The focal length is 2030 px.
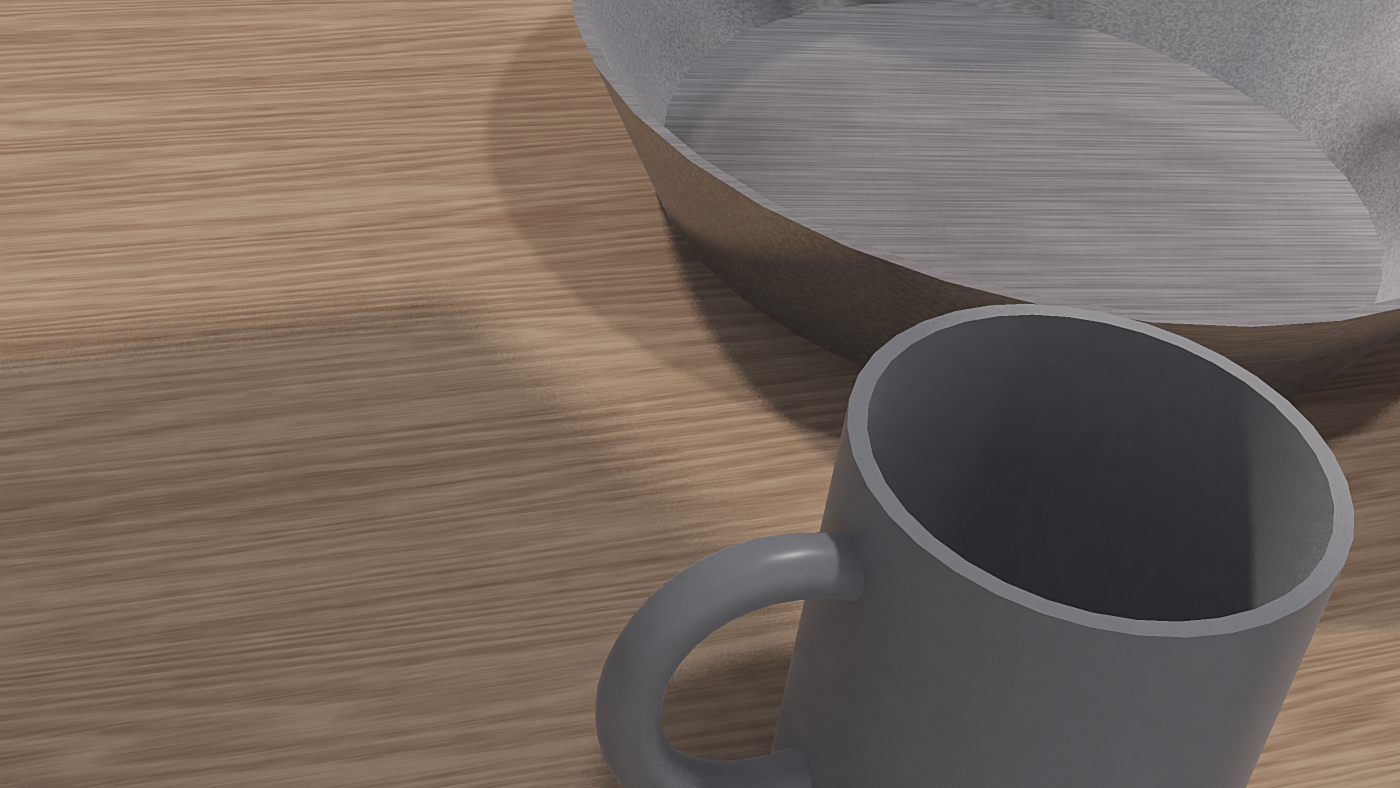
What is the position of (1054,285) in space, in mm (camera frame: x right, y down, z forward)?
(84, -26, 483)

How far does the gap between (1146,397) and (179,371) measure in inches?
7.93

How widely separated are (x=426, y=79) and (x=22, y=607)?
8.28 inches

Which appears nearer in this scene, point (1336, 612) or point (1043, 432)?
point (1043, 432)

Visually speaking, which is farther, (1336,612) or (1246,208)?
(1246,208)

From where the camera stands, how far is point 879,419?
32.3cm

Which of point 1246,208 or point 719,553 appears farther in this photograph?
point 1246,208

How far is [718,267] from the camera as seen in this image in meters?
0.469

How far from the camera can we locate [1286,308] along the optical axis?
489 mm

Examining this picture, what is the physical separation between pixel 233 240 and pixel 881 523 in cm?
22.4

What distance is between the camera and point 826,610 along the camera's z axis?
311 mm

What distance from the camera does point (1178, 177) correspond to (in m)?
0.532

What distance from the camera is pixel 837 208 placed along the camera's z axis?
0.498 metres

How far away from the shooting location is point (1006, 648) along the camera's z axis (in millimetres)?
280

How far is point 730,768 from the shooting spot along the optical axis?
12.68 inches

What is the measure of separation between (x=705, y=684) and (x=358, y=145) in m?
0.192

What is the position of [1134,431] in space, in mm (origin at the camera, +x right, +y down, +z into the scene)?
(73, 6, 341)
